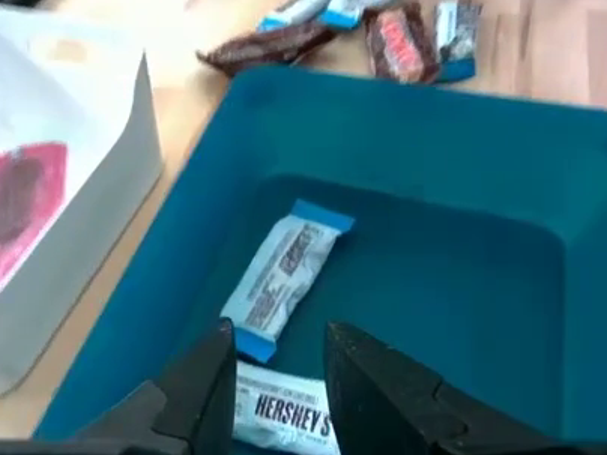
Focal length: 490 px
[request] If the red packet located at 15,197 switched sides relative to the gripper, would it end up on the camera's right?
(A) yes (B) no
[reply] A
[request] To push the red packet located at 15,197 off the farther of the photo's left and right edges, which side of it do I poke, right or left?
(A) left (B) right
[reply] A
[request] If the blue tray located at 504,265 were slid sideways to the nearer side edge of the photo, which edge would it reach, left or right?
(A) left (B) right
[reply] B
